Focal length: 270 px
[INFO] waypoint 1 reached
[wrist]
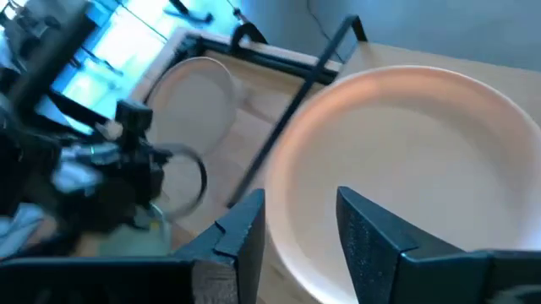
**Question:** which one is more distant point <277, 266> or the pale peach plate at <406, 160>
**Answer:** point <277, 266>

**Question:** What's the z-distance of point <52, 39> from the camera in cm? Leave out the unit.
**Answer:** 72.3

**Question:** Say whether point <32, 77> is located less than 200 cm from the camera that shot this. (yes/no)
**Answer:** yes

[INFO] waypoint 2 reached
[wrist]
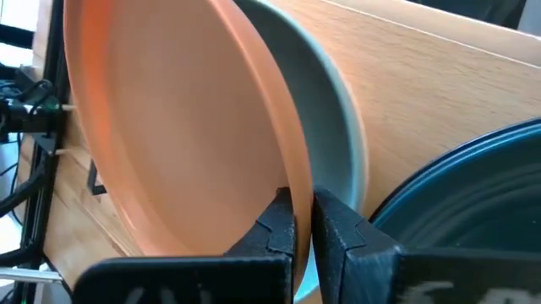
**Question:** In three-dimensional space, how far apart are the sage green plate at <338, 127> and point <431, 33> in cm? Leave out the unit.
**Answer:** 6.2

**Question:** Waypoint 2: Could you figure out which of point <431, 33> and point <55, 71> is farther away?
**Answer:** point <55, 71>

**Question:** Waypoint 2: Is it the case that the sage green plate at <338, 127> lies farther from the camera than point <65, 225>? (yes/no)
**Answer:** no

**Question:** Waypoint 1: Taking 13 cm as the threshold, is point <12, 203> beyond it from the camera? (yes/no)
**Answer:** yes

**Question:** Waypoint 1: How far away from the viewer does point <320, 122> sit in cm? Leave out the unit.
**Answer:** 23.6

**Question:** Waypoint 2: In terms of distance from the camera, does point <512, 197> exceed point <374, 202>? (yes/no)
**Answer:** no

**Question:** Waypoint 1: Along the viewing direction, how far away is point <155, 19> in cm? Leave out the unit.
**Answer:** 274.7

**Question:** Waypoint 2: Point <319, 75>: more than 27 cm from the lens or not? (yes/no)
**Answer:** no

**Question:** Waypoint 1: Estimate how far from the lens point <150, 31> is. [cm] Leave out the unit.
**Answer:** 278.5

